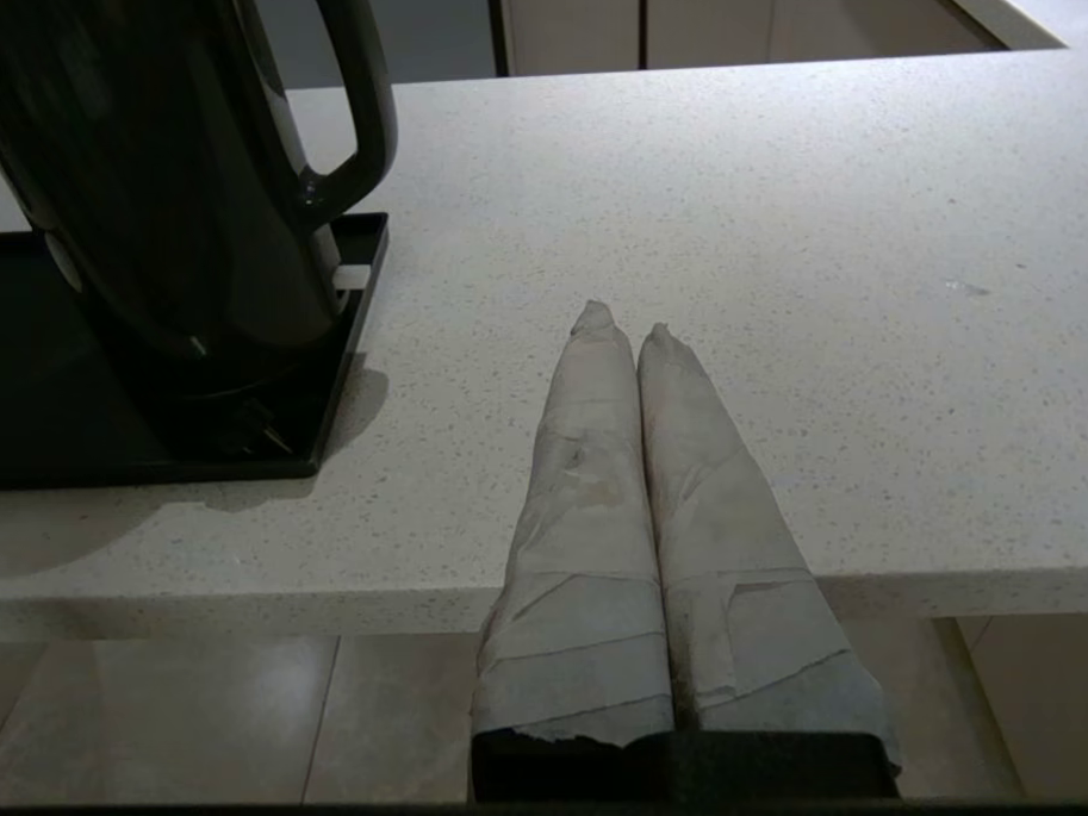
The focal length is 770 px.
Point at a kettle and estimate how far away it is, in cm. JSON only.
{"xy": [112, 75], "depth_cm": 29.7}
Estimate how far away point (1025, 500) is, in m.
0.341
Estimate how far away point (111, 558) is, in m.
0.349
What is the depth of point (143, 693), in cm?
118.2
